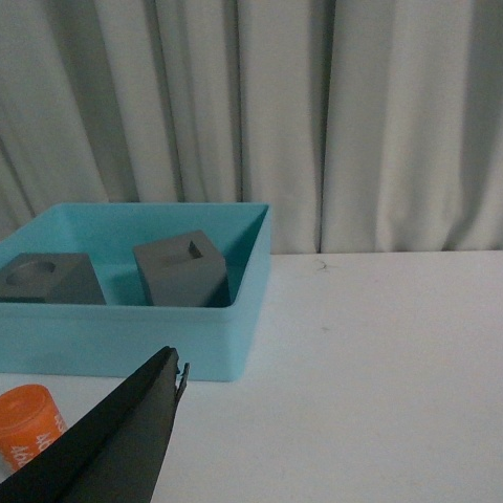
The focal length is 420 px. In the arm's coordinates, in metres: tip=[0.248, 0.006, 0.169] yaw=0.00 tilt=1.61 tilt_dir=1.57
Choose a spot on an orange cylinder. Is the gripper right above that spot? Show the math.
Orange cylinder: at (21, 421)
Going straight down, the gripper lands: below the image
Gap right in the image ≈ -0.216 m
Gap up in the image ≈ 0.133 m
Image right, in the arm's axes = (cos(yaw), sin(yaw)) = (cos(0.00), sin(0.00)) = (1.000, 0.000)
Image up, in the arm's axes = (-sin(yaw), cos(yaw)) = (0.000, 1.000)
Move = gap right · image right + gap up · image up = -0.216 · (1.000, 0.000) + 0.133 · (0.000, 1.000) = (-0.216, 0.133) m
Goal = tip + move = (0.248, 0.006) + (-0.216, 0.133) = (0.032, 0.139) m
Distance to move = √((-0.216)² + 0.133²) = 0.254 m
Lined up (within 0.02 m)? 0.254 ≥ 0.02, so no
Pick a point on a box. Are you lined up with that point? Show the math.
Box: at (15, 337)
Going straight down, the gripper lands: below the image
Gap right in the image ≈ -0.302 m
Gap up in the image ≈ 0.253 m
Image right, in the arm's axes = (cos(yaw), sin(yaw)) = (cos(0.00), sin(0.00)) = (1.000, 0.000)
Image up, in the arm's axes = (-sin(yaw), cos(yaw)) = (0.000, 1.000)
Move = gap right · image right + gap up · image up = -0.302 · (1.000, 0.000) + 0.253 · (0.000, 1.000) = (-0.302, 0.253) m
Goal = tip + move = (0.248, 0.006) + (-0.302, 0.253) = (-0.054, 0.259) m
Distance to move = √((-0.302)² + 0.253²) = 0.394 m
Lined up (within 0.02 m)? 0.394 ≥ 0.02, so no
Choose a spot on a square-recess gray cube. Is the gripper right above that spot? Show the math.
Square-recess gray cube: at (182, 267)
Going straight down, the gripper lands: below the image
Gap right in the image ≈ -0.145 m
Gap up in the image ≈ 0.336 m
Image right, in the arm's axes = (cos(yaw), sin(yaw)) = (cos(0.00), sin(0.00)) = (1.000, 0.000)
Image up, in the arm's axes = (-sin(yaw), cos(yaw)) = (0.000, 1.000)
Move = gap right · image right + gap up · image up = -0.145 · (1.000, 0.000) + 0.336 · (0.000, 1.000) = (-0.145, 0.336) m
Goal = tip + move = (0.248, 0.006) + (-0.145, 0.336) = (0.103, 0.342) m
Distance to move = √((-0.145)² + 0.336²) = 0.366 m
Lined up (within 0.02 m)? 0.366 ≥ 0.02, so no
